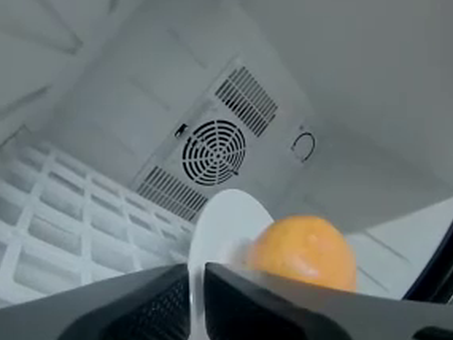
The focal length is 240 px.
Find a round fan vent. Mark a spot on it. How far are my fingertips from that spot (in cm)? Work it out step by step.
Where the fingertips would meet: at (219, 252), depth ~ 11.0 cm
Round fan vent: at (215, 151), depth ~ 26.7 cm
Forward = object depth - fingertip depth = 26.7 - 11.0 = 15.7 cm
Right of the fingertips ~ 0.6 cm
Down from the fingertips ~ -4.3 cm
Total distance = sqrt(forward**2 + right**2 + down**2) = sqrt(15.7**2 + 0.6**2 + (-4.3)**2) = 16.3 cm
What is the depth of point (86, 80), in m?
0.206
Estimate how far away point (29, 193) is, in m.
0.118
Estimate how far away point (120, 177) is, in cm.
24.9
